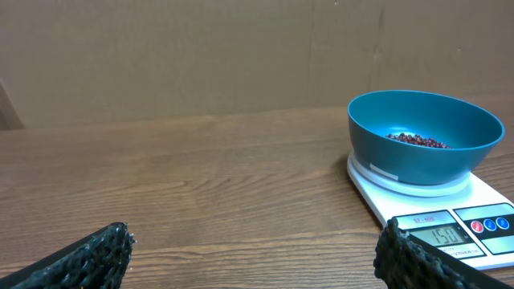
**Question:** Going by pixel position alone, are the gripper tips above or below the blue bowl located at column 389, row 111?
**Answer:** below

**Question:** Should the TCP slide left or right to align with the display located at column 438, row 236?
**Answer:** right

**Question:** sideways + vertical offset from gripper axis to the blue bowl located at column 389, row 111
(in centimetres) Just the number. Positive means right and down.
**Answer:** [20.3, 5.8]

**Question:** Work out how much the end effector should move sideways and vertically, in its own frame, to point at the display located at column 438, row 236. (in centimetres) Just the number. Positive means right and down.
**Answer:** [18.6, 13.0]

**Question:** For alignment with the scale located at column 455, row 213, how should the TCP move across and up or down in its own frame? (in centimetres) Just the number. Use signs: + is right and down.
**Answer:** [22.0, 12.3]

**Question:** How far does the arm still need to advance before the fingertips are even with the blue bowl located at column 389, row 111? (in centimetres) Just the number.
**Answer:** 31.2

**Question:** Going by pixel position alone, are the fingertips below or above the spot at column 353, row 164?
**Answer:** below

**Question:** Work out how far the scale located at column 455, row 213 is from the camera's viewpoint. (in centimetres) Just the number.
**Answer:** 28.8

